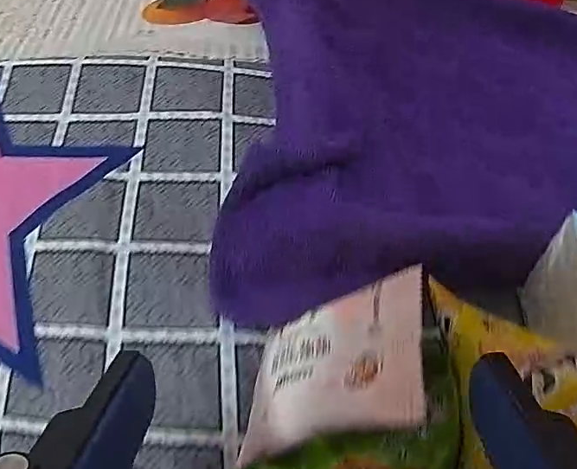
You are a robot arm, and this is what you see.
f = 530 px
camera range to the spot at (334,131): 22cm
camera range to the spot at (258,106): 27cm
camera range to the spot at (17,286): 20cm
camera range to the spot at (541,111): 29cm
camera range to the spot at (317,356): 15cm
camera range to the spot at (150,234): 22cm
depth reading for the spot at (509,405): 9cm
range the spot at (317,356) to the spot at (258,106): 16cm
